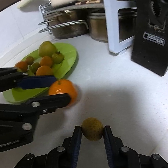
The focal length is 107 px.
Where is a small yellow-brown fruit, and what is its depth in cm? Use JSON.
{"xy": [92, 131], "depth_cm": 11.0}
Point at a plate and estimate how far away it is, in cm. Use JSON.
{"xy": [70, 53], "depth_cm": 23.7}
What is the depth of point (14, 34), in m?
0.320
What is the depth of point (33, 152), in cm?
13.2
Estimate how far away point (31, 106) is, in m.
0.088
